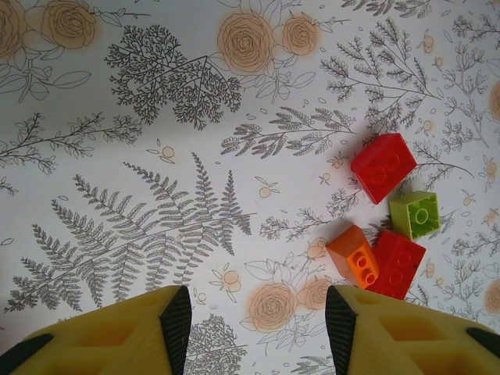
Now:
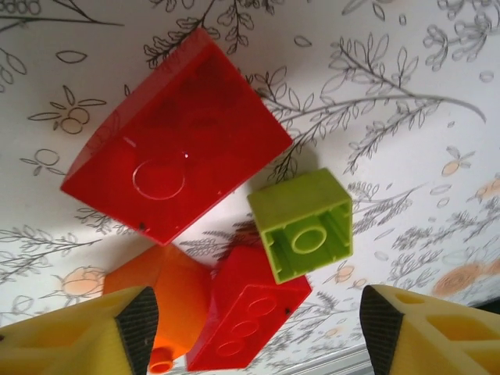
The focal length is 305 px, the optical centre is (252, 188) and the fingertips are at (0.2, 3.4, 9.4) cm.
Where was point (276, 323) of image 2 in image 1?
[410, 277]
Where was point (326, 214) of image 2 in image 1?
[427, 202]
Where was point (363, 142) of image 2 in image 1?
[428, 182]
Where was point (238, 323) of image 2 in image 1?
[393, 271]
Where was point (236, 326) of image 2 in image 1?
[392, 273]
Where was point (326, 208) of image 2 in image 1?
[427, 197]
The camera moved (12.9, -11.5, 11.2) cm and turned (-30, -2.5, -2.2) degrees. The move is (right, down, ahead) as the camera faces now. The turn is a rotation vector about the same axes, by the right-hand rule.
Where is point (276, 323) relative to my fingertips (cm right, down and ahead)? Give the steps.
Same point in image 1: (410, 277)
Lens distortion: small
Without the rotation = (410, 277) rotated by (30, 2.5, 2.2) degrees = (424, 120)
Shift in y = 120 - 323 = -203 px
Pixels from centre = 120 - 188 = -68 px
Depth = (focal length · move down - pixels from centre · move ahead) / shift = (305 · (-11.5) - (-68) · 11.2) / (-203) = (-3507.5 - (-761.6)) / (-203) = -2745.9 / (-203) = 13.5 cm
Right of the camera = (x - centre x) · depth / focal length = (276 - 252) · 13.5 / 305 = 1.1 cm
Down from the camera = (y - centre y) · depth / focal length = (323 - 188) · 13.5 / 305 = 6.0 cm
From the fingertips = (right, down, depth) - fingertips = (1.1, 6.0, 13.5) - (0.2, 3.4, 9.4) = (0.9, 2.6, 4.1) cm
Is that point where the fingertips would close? no
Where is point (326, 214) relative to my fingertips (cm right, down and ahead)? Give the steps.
Same point in image 1: (427, 202)
Lens distortion: small
Without the rotation = (427, 202) rotated by (30, 2.5, 2.2) degrees = (470, 37)
Shift in y = 37 - 214 = -177 px
Pixels from centre = 37 - 188 = -151 px
Depth = (focal length · move down - pixels from centre · move ahead) / shift = (305 · (-11.5) - (-151) · 11.2) / (-177) = (-3507.5 - (-1691.2)) / (-177) = -1816.3 / (-177) = 10.3 cm
Right of the camera = (x - centre x) · depth / focal length = (326 - 252) · 10.3 / 305 = 2.5 cm
Down from the camera = (y - centre y) · depth / focal length = (214 - 188) · 10.3 / 305 = 0.9 cm
From the fingertips = (right, down, depth) - fingertips = (2.5, 0.9, 10.3) - (0.2, 3.4, 9.4) = (2.3, -2.5, 0.9) cm
Is that point where the fingertips would close? no
